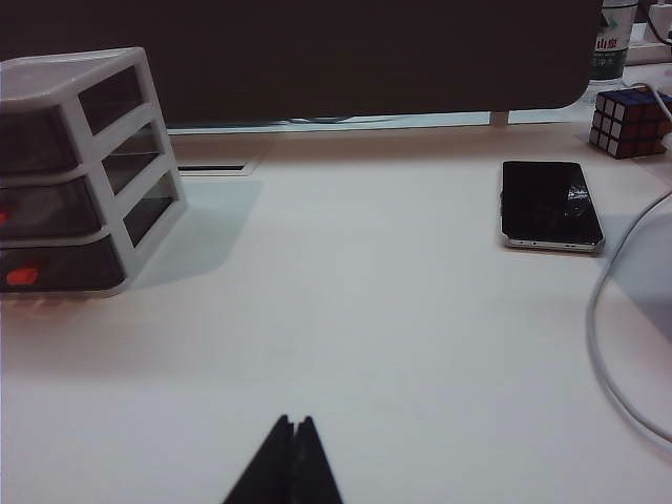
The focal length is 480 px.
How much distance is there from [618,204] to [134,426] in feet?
1.41

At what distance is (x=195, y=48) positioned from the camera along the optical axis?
62.8 cm

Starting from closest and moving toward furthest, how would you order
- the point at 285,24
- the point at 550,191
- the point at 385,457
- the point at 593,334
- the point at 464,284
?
the point at 385,457
the point at 593,334
the point at 464,284
the point at 550,191
the point at 285,24

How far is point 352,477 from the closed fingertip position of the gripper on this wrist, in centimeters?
15.6

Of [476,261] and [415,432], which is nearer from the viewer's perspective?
[415,432]

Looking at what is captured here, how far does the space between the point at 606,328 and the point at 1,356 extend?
40.2 cm

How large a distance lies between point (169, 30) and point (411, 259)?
0.47m

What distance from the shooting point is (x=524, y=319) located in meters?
0.32

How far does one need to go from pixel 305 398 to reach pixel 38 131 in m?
0.24

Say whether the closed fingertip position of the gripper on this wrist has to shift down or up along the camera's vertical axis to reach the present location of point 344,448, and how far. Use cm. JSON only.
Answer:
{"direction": "down", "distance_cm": 6.5}

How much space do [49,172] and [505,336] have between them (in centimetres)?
31.7

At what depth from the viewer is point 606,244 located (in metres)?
0.39

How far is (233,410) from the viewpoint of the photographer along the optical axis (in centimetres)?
27.3

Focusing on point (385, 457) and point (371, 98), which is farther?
point (371, 98)

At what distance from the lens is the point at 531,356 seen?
29.1 cm

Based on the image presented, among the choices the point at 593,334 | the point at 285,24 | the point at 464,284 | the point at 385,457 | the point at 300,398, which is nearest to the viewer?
the point at 385,457

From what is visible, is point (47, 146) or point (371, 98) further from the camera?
point (371, 98)

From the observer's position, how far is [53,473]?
247 mm

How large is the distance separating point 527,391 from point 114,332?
0.27m

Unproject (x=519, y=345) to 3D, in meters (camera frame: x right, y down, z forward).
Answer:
(0.110, 0.060, 0.299)

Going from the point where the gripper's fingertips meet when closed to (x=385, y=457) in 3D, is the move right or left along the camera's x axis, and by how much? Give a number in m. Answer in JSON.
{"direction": "right", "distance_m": 0.031}

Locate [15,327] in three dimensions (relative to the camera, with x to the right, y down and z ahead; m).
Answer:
(-0.241, 0.057, 0.353)

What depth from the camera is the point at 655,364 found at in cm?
27.8

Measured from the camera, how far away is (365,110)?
2.093ft

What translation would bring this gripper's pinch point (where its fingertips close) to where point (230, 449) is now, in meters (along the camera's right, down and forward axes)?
(-0.049, 0.067, 0.155)

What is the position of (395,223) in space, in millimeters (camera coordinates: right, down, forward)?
(50, -25, 441)

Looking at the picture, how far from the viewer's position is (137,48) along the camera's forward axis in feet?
1.35
